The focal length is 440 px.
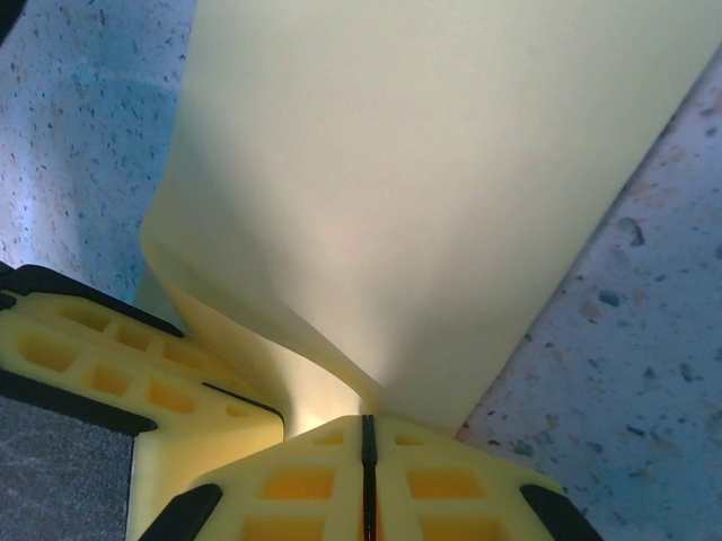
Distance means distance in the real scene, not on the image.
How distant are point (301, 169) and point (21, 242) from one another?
0.139m

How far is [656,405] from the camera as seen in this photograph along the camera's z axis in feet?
0.220

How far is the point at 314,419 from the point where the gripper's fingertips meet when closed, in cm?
1.6

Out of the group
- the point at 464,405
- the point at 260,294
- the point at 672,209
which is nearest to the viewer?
the point at 672,209

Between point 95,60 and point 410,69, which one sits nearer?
point 410,69

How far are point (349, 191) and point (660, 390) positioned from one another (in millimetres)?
63

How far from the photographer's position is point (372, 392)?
9.4 centimetres

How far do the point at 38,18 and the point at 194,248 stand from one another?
0.088 meters

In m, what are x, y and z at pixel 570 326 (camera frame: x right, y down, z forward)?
(0.034, 0.008, 0.071)

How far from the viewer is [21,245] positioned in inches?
6.56

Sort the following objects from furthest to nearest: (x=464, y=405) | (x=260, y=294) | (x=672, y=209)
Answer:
(x=260, y=294)
(x=464, y=405)
(x=672, y=209)

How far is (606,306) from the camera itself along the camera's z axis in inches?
2.67

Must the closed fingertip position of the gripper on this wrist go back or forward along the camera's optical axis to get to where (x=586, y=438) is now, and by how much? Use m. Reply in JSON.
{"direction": "back", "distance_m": 0.019}

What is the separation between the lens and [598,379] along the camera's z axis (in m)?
0.071

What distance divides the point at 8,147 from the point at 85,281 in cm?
5.9

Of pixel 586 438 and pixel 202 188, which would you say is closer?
pixel 586 438

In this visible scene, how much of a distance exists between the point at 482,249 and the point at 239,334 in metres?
0.065

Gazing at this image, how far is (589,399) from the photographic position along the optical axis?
0.237 ft

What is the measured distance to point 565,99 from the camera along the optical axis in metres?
0.065

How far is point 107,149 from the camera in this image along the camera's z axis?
0.126 metres

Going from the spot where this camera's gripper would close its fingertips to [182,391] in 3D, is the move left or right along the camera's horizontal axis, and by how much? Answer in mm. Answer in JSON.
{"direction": "left", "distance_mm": 39}

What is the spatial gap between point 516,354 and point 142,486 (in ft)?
0.223

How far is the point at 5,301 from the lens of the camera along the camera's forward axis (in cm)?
8.7

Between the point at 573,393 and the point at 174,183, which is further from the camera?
the point at 174,183

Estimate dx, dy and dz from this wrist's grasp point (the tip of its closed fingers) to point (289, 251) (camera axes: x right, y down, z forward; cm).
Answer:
(-1.8, -4.0, 0.6)

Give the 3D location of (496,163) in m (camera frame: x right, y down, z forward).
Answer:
(0.022, -0.018, 0.072)

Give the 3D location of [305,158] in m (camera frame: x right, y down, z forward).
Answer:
(-0.012, -0.024, 0.092)
